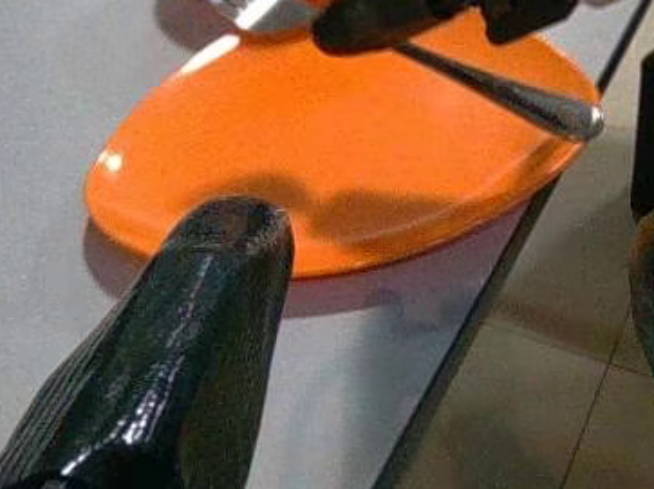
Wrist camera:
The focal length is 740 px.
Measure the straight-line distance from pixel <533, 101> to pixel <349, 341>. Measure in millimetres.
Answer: Approximately 114mm.
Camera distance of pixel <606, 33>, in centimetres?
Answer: I'd say 34.5cm.
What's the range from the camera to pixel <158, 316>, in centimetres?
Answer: Maybe 7.1cm.
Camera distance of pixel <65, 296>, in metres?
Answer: Close to 0.295m.
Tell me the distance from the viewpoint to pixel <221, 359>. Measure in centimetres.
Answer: 7.1cm or so.
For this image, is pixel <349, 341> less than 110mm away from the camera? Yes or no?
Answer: no
